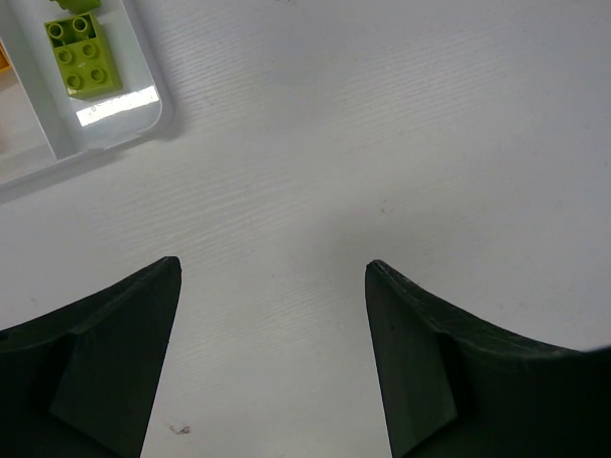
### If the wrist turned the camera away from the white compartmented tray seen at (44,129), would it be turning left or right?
right

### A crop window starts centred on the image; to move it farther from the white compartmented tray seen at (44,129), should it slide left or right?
right

